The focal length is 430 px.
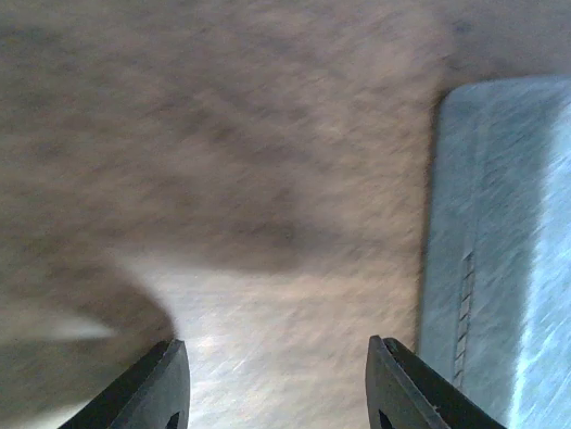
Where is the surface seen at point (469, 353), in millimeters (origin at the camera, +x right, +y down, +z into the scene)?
(52, 39, 120)

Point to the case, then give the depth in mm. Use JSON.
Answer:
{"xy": [532, 269], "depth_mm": 100}

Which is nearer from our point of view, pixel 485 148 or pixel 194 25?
pixel 194 25

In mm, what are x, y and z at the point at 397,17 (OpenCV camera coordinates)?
(27, -47, 101)

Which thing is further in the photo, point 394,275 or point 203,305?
point 394,275

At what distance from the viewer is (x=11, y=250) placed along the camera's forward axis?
74 mm

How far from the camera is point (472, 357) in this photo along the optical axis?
0.392ft

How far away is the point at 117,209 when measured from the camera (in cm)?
8.1

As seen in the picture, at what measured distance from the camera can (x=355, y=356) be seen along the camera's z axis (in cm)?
12.9

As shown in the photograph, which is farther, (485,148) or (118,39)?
(485,148)

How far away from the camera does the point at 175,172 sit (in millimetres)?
85

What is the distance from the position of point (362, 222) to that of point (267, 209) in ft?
0.096

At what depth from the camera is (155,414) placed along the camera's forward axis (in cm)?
7.1

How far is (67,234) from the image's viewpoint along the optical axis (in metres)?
0.078

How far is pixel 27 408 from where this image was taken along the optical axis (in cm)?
8.4

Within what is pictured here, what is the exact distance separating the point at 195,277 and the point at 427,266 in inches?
2.84

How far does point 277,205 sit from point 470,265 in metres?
0.055

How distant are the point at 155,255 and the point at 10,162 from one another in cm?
3.2
